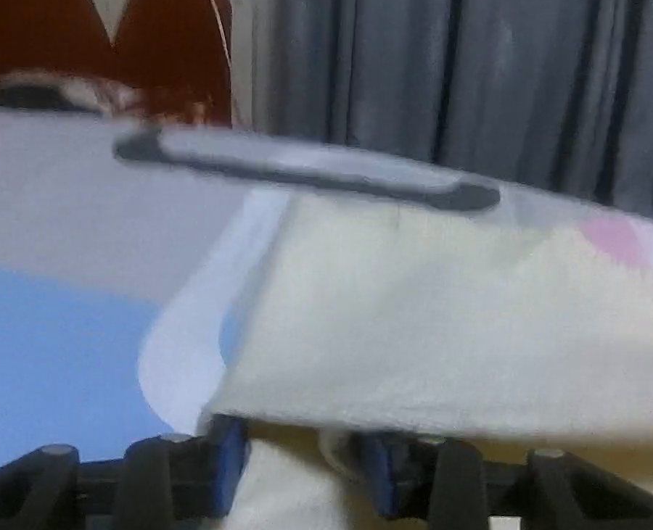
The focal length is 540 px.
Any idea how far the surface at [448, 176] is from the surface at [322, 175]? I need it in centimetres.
~8.5 cm

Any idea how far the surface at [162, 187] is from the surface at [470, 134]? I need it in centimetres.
~96.3 cm

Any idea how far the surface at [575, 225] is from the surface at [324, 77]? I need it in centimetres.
~96.5 cm

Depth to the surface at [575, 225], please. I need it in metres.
~0.306 m

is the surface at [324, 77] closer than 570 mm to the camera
No

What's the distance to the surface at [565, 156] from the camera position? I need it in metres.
~1.130 m

